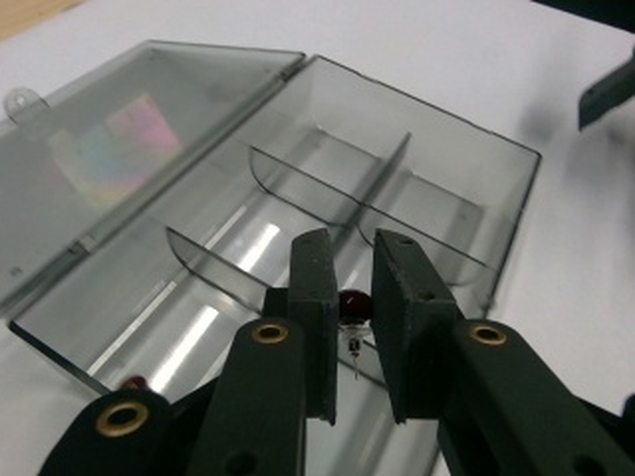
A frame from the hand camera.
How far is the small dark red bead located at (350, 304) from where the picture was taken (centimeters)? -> 9.4 cm
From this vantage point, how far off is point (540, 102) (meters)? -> 0.308 m
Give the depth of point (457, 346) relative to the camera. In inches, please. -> 2.6 in
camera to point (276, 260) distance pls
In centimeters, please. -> 19.8 cm
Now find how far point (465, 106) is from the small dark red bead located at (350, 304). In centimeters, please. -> 24.3 cm
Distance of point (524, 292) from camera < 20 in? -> yes
